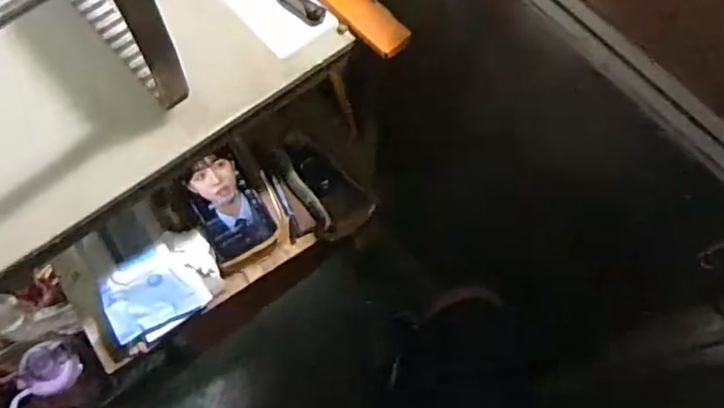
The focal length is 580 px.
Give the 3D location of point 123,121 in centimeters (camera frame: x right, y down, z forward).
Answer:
(-20.1, -6.9, 48.5)

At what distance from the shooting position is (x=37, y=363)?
0.680 metres

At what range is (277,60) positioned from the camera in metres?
0.505

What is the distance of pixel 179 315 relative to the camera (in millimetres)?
617

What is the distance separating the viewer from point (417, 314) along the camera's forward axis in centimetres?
91.1

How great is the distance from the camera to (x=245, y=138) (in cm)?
70.1

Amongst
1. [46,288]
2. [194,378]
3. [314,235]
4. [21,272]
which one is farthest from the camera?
[194,378]

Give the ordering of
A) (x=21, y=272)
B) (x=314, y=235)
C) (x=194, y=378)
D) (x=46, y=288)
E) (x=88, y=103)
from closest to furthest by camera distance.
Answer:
(x=21, y=272)
(x=88, y=103)
(x=314, y=235)
(x=46, y=288)
(x=194, y=378)

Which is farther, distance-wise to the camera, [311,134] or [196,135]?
[311,134]

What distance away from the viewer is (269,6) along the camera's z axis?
1.720 feet

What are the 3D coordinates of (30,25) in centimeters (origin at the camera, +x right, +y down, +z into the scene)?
(-28.8, -15.5, 50.0)

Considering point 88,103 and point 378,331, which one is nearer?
point 88,103

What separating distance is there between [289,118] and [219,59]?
0.758 ft

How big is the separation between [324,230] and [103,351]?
27.9 centimetres

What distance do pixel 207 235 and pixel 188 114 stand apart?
0.201 m

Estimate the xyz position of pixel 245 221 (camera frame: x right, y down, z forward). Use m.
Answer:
(-0.133, 0.020, 0.660)

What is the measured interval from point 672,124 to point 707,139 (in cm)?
2.5

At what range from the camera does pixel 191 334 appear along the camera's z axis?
91.5cm

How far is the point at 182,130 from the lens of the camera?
0.481 metres

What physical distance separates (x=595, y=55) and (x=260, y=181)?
39.9 cm

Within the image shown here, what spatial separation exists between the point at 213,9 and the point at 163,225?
0.896 feet

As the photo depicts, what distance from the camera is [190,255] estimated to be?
0.645 m

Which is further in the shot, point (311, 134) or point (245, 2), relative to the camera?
point (311, 134)
